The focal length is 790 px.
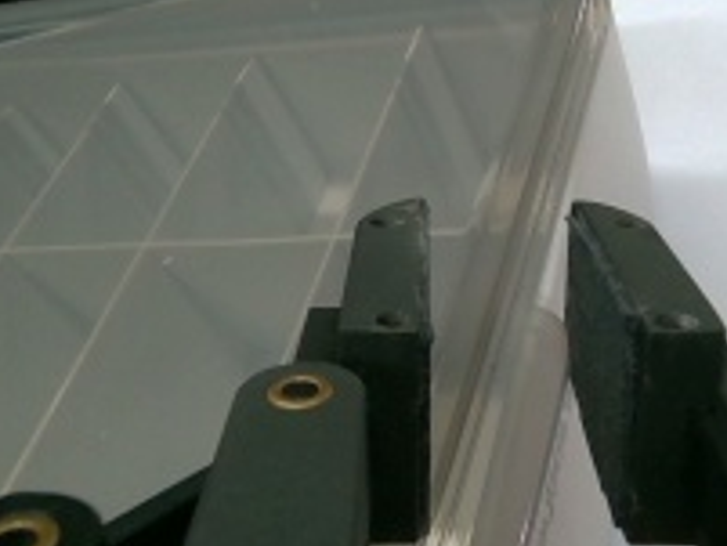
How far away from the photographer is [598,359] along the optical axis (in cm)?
8.6

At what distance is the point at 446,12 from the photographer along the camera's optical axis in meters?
0.212

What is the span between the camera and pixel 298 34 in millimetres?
242

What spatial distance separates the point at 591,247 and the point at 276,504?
0.160ft

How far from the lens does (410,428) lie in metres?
0.080

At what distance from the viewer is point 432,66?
0.735 ft

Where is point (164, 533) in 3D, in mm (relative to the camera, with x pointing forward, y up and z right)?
(71, -22, -17)

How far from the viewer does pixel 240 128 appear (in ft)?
0.834

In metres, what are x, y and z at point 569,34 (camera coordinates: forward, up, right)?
(0.147, 0.046, 0.040)

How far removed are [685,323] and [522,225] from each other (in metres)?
0.035

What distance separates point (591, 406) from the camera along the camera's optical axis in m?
0.088

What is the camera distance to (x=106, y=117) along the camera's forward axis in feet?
0.925

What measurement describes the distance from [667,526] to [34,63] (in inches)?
11.33

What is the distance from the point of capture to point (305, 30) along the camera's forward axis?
0.240 meters

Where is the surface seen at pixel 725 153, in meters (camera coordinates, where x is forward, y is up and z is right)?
(0.214, 0.034, 0.104)

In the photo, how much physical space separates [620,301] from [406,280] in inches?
0.91
